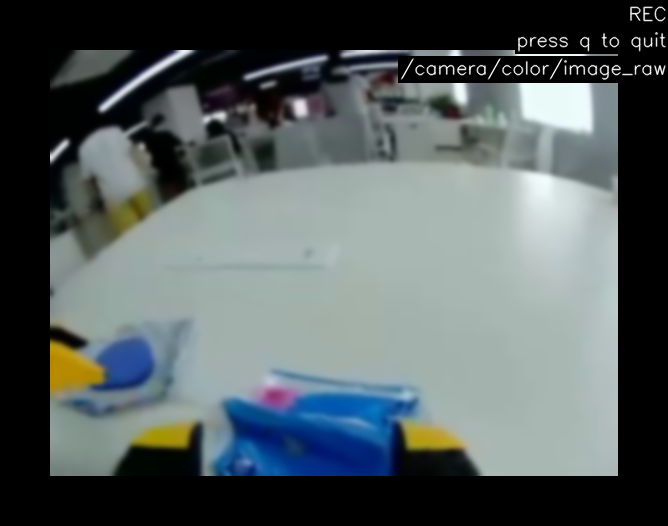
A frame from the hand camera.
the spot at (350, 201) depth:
58 cm.
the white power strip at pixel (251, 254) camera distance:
43 cm.
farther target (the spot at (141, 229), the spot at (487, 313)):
The spot at (141, 229).
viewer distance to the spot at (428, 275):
33 cm.
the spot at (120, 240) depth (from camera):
70 cm.
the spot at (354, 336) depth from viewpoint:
26 cm.
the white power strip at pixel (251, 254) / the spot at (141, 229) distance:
55 cm.
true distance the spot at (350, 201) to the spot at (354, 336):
37 cm.
